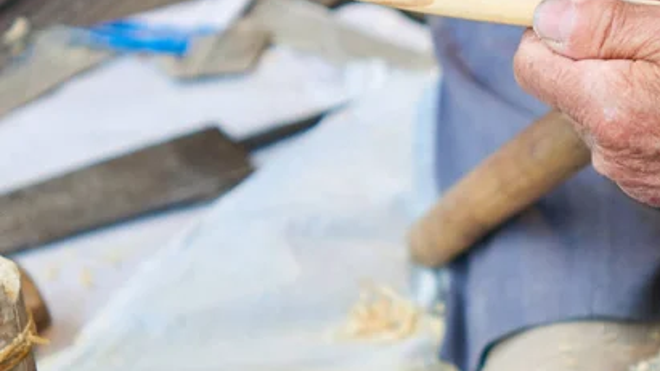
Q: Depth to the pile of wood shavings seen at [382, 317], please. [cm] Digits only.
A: 88.3
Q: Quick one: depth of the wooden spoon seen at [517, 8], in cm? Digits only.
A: 63.6
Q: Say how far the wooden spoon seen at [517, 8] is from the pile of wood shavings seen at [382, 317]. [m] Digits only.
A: 0.294
